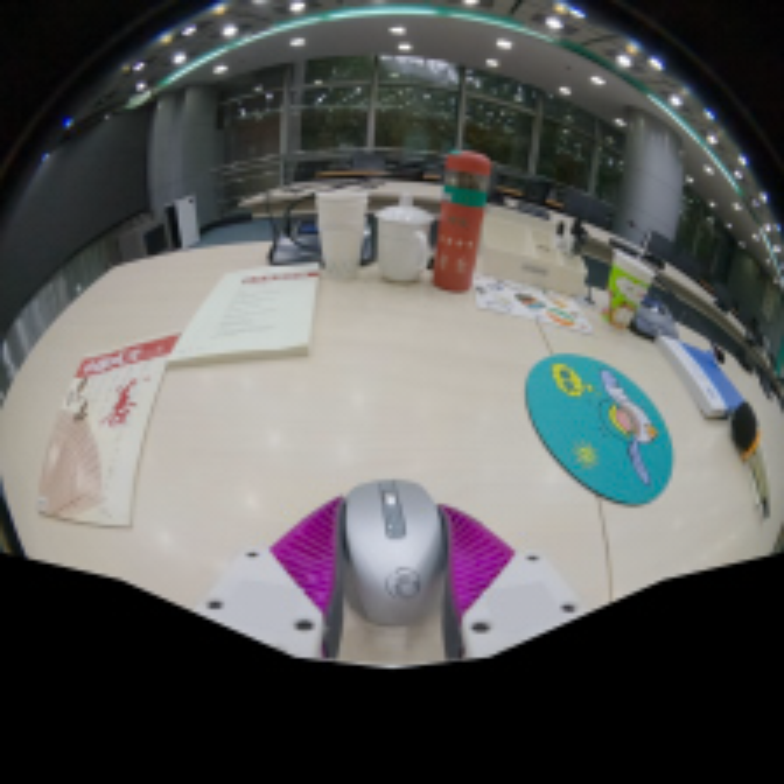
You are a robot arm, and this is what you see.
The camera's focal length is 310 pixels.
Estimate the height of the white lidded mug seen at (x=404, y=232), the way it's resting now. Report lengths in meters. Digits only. 0.117
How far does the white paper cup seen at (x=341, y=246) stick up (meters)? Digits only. 0.084
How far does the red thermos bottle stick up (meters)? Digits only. 0.209
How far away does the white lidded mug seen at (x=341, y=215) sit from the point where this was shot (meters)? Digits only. 0.383
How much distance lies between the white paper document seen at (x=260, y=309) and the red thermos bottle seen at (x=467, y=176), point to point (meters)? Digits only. 0.334
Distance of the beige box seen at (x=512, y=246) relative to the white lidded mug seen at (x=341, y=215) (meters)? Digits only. 0.333
